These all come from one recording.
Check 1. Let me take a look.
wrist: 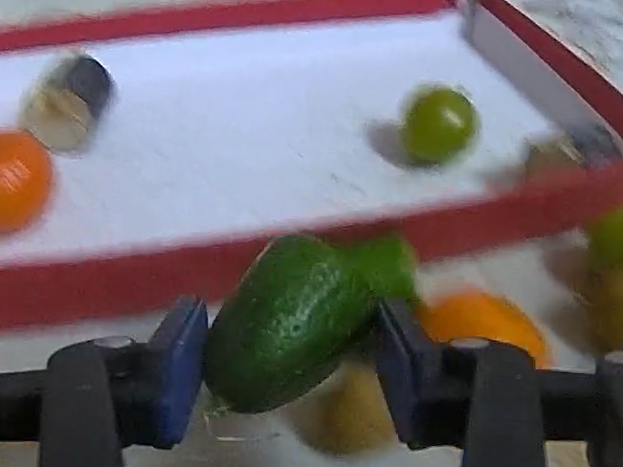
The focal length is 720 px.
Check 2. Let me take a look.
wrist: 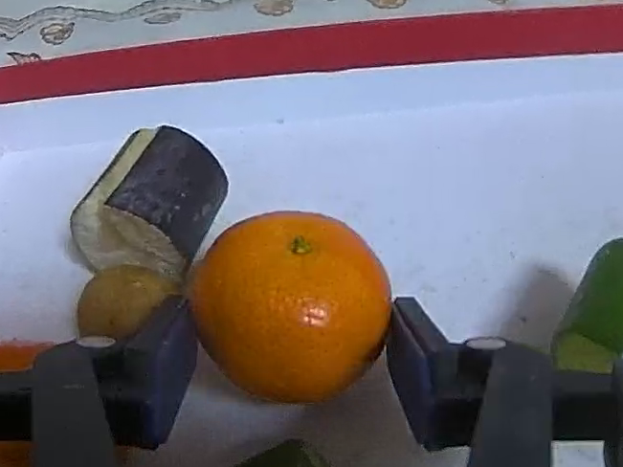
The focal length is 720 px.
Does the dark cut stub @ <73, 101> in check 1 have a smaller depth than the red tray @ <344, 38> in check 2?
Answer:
No.
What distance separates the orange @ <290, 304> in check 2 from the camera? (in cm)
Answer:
12.8 centimetres.
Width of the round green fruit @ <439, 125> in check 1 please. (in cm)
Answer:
3.4 centimetres.
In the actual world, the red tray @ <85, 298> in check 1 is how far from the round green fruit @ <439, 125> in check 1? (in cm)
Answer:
16.2 centimetres.
